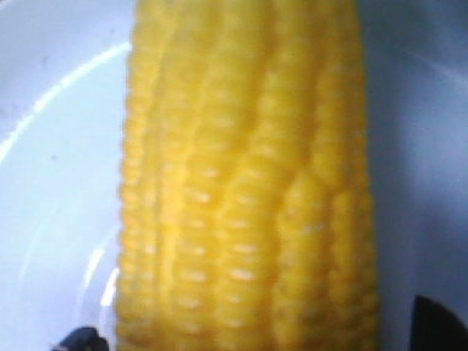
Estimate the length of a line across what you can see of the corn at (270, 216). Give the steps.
Real span: about 4.2 cm
Endpoints: (121, 216), (370, 216)
Span in pixels = 370 - 121 = 249 px
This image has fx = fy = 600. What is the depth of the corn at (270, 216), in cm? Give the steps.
Depth = focal length * real span / span in pixels = 600 * 4.2 / 249 = 10.1 cm
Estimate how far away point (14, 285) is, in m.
0.15
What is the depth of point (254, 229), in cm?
9.2
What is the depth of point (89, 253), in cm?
14.2
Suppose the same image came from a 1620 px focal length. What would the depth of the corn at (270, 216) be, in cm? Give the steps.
Depth = focal length * real span / span in pixels = 1620 * 4.2 / 249 = 27.3 cm
